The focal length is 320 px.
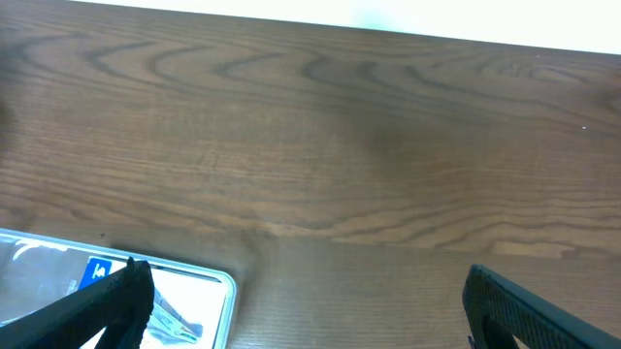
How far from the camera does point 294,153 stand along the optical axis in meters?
0.46

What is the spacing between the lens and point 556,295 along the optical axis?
420 millimetres

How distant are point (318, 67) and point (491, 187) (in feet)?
1.04

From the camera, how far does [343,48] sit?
1.672 feet

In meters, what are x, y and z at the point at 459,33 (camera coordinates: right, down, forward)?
(0.252, -0.232, 0.518)

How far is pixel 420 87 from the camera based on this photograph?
19.58 inches

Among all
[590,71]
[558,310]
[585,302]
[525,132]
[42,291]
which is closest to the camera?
[558,310]

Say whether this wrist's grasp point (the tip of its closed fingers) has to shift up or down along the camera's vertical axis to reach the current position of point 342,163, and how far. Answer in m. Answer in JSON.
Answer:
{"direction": "up", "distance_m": 0.049}

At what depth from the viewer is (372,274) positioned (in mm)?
416

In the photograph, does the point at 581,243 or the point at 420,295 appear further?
the point at 581,243

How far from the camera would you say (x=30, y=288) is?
1.280 ft

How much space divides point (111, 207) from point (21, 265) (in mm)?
123

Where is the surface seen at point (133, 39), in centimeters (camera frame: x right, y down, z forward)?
(-27.7, -21.3, 49.6)

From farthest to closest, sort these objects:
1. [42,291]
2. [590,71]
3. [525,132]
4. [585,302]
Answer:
[590,71] > [525,132] > [585,302] > [42,291]

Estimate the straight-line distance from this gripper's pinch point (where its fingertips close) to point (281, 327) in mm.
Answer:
339

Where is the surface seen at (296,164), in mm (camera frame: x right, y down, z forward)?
(-16, -13, 452)

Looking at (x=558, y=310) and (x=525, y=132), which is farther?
(x=525, y=132)

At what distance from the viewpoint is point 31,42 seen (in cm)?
48.5

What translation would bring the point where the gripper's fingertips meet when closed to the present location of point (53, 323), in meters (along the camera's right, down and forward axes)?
(-0.049, -0.006, -0.035)

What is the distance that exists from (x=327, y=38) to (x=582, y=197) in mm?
457

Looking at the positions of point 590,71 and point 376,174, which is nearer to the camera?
point 376,174

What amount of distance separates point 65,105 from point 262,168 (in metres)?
0.31

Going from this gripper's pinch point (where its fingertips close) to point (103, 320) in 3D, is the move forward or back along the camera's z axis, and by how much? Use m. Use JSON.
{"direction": "back", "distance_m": 0.022}

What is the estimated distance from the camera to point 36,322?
5.9 centimetres

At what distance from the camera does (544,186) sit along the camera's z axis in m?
0.46

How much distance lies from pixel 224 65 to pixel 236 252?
0.937 ft

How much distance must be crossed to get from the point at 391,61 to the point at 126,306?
0.51m
